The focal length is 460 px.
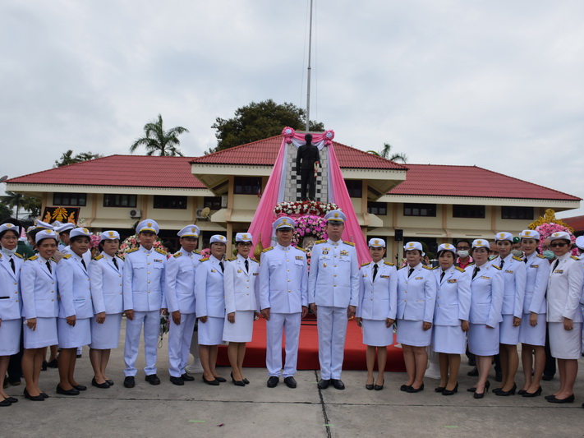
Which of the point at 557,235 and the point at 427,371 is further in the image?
the point at 427,371

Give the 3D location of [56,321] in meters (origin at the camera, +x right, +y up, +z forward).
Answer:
(-2.33, -1.01, 4.65)

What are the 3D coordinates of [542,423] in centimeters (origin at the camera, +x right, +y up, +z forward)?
(222, -181, 407)

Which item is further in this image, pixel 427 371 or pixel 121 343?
pixel 121 343

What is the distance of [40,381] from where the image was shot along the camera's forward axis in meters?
5.25

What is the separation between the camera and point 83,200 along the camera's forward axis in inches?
910

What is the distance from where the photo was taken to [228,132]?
2985 cm

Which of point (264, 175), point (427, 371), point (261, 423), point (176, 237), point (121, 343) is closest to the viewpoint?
point (261, 423)

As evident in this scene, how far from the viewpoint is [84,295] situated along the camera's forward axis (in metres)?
4.78

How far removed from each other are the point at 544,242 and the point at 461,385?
2.48 meters

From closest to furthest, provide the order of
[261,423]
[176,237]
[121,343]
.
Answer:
[261,423] → [121,343] → [176,237]

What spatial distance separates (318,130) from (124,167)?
11967 mm

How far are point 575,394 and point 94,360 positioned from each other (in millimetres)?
5213

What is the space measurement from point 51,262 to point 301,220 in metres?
4.64

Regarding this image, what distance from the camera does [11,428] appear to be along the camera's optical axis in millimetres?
3742

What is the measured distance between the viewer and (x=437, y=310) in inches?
198

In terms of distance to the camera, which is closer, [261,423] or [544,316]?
[261,423]

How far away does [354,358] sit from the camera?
5.84 metres

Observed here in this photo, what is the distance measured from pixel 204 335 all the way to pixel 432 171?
74.2 feet

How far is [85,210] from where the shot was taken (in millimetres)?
22886

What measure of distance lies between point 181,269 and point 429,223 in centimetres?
1987

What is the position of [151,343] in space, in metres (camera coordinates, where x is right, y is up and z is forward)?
(-1.57, -1.40, 5.25)

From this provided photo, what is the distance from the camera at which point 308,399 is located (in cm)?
463
